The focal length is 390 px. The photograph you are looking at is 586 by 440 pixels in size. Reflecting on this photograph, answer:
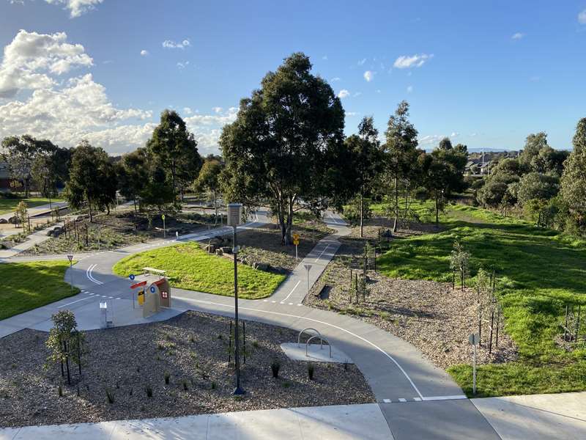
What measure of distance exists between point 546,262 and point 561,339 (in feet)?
38.4

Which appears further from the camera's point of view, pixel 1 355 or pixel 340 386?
pixel 1 355

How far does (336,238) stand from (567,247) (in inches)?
714

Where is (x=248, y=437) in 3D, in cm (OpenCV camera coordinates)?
(-117, 572, 1027)

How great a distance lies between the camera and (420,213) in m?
47.4

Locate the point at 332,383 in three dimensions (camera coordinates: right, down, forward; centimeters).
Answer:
(128, 535, 1277)

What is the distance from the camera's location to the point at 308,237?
3706 cm

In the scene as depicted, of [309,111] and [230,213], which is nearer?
[230,213]

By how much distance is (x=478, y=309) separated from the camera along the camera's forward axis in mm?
16953

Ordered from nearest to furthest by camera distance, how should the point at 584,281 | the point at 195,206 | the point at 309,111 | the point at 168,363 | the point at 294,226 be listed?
the point at 168,363, the point at 584,281, the point at 309,111, the point at 294,226, the point at 195,206

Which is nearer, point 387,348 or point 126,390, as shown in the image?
point 126,390

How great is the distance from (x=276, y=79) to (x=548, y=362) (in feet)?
80.2

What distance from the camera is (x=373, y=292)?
71.8ft

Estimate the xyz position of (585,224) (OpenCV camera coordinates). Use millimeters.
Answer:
(24883, 343, 33188)

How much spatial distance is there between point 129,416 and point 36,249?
29760 mm

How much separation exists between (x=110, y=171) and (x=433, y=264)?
37.1 metres

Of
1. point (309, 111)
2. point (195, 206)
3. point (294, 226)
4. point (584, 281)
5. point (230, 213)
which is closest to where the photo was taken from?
point (230, 213)

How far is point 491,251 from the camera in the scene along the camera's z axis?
90.7ft

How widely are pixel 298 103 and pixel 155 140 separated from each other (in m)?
33.0

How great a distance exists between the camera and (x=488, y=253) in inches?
1073

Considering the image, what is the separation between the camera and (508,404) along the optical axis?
37.7ft

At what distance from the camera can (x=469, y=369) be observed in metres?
13.3

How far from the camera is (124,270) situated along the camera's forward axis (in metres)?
26.9
